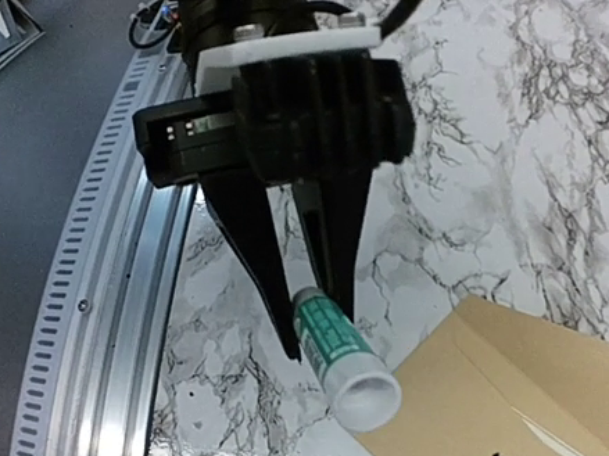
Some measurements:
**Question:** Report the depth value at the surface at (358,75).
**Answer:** About 8.8cm

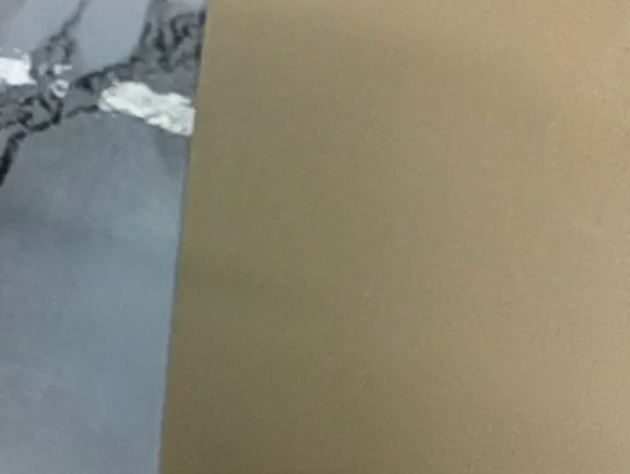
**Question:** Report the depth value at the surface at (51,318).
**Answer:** About 8.9cm

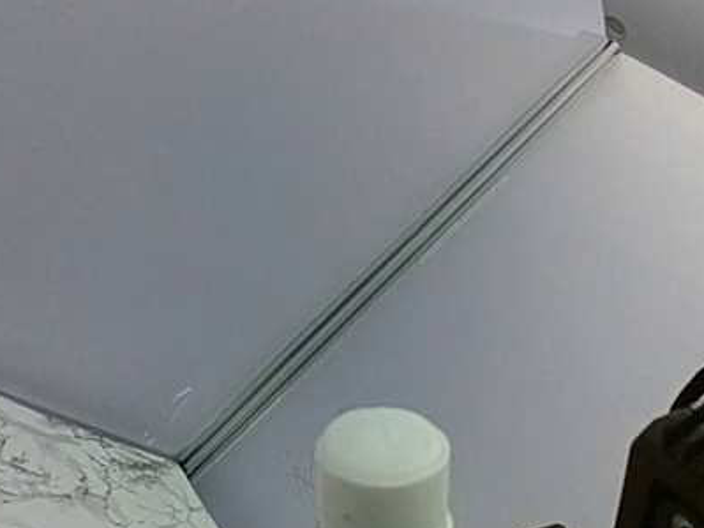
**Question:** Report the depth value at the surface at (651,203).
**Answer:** About 75.2cm

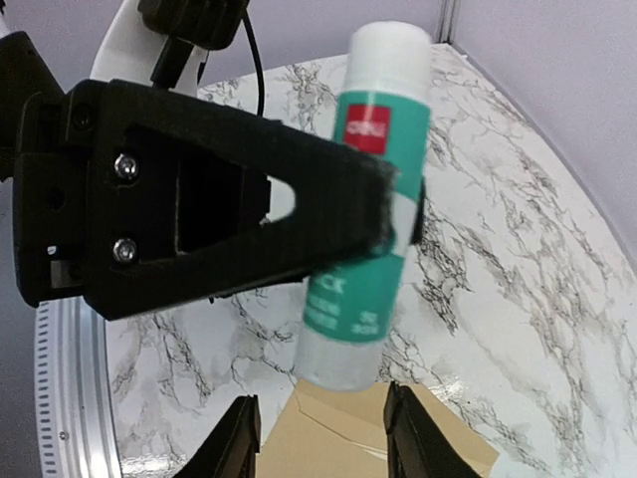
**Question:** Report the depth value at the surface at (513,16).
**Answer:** About 46.2cm

